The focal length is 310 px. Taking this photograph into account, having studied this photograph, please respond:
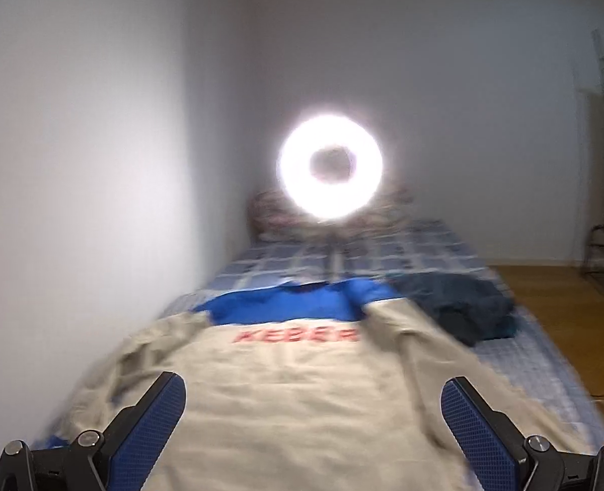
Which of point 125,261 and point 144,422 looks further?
point 125,261

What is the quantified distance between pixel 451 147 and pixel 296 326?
1.49m

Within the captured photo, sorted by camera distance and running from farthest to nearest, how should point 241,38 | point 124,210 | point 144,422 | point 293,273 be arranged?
point 241,38 → point 293,273 → point 124,210 → point 144,422

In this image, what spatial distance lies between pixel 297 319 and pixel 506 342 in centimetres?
45.3

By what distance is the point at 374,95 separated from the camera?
158.0cm

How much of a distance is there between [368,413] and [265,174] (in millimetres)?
1416

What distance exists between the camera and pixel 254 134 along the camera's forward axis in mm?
1492

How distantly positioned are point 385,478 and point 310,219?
47.12 inches

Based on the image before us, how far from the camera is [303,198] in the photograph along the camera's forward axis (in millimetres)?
941

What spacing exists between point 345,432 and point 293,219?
1.13 metres

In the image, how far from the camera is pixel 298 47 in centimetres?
155.1

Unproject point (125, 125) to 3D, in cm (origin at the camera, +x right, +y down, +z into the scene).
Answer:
(-45.2, -32.5, 67.4)

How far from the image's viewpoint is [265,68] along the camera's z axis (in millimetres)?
1608

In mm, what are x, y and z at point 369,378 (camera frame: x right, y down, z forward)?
(107, 209, 453)

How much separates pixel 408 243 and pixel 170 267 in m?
0.92

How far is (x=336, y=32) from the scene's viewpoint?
4.922 ft

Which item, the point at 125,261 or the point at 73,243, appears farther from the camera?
the point at 125,261

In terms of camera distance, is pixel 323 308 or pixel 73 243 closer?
pixel 73 243

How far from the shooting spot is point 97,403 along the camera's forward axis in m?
0.40

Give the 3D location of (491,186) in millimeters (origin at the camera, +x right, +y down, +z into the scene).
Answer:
(1133, -390, 1610)

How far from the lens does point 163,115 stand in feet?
2.70

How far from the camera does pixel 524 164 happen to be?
153.3 cm

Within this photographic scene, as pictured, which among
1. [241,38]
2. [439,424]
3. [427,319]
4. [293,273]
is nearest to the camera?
[439,424]
